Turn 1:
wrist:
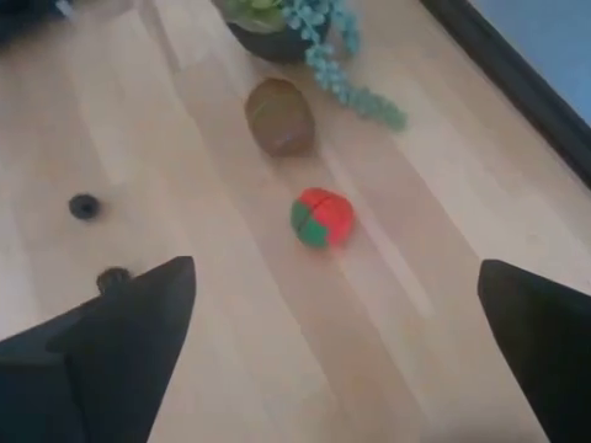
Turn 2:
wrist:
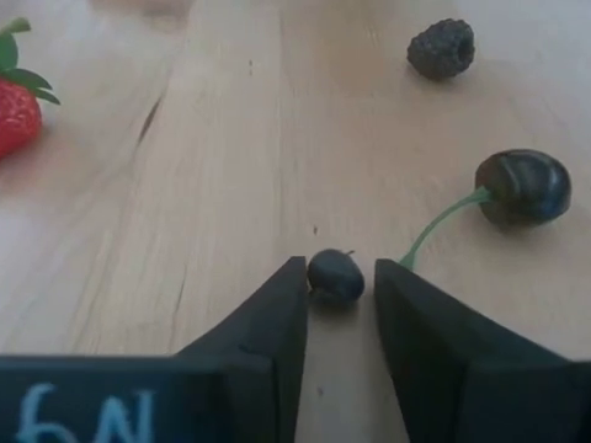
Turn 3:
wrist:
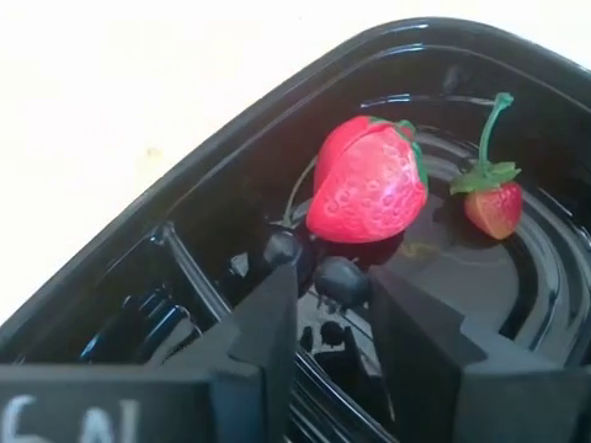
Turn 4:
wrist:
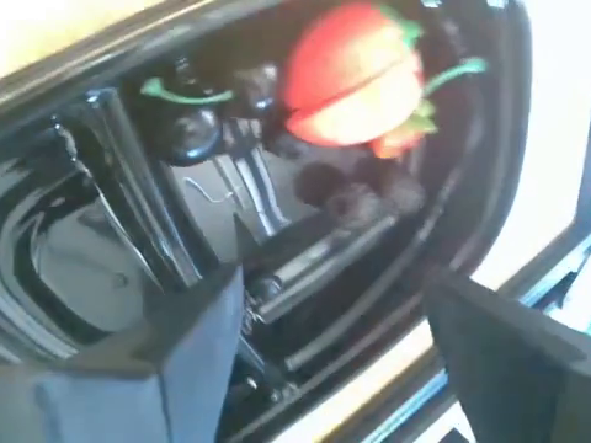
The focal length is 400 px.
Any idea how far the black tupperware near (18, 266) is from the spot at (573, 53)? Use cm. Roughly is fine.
Straight line: 30 cm.
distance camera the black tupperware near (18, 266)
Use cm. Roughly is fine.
It's about 13 cm away.
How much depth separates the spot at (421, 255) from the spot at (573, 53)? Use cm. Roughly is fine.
5 cm more distance.
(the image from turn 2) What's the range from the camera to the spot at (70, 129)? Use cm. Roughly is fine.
That's 15 cm.
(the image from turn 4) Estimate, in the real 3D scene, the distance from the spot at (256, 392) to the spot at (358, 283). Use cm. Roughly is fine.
Roughly 7 cm.
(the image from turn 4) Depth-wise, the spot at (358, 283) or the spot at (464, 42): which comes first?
The spot at (464, 42), I think.
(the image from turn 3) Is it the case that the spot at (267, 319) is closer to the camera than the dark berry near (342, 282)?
Yes.
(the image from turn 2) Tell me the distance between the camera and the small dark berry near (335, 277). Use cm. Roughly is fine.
It's roughly 10 cm from the lens.
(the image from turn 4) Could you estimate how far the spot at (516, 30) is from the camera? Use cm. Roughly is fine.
That's 14 cm.
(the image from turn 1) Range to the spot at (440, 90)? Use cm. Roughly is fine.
34 cm.
